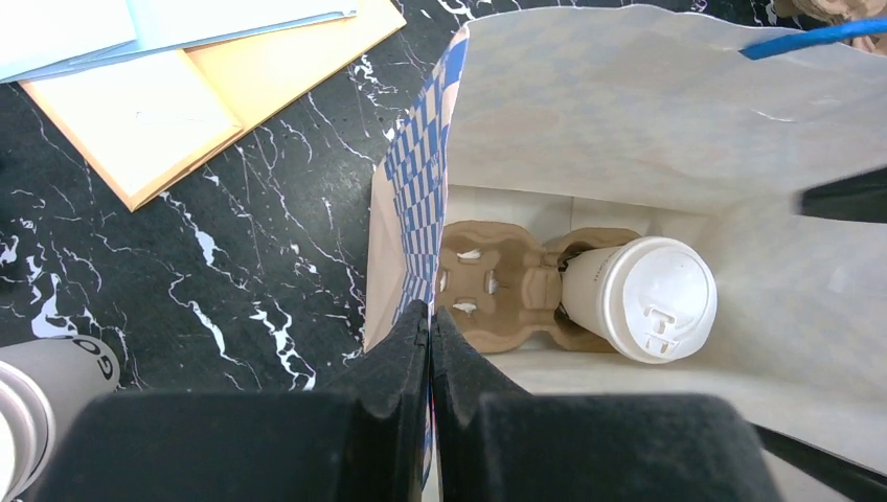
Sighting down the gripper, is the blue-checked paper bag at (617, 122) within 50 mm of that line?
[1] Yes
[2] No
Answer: 2
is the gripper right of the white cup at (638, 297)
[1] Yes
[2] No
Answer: 2
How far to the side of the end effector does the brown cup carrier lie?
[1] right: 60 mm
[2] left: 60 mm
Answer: 1
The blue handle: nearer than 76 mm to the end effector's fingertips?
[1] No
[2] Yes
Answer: 1
